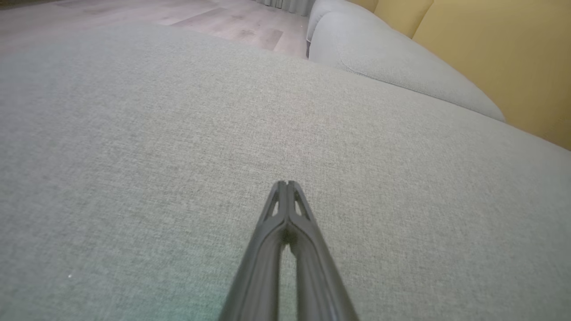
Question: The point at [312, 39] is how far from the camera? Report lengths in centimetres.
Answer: About 134.6 cm.

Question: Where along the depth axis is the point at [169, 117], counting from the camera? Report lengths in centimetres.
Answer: It's 17.4 cm away.

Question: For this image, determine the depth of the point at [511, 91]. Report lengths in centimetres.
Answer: That's 67.0 cm.

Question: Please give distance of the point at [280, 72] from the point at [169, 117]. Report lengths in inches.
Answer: About 6.5 in apart.

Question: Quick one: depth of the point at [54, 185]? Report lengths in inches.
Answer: It's about 4.7 in away.

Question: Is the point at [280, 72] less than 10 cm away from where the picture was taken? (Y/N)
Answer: N.

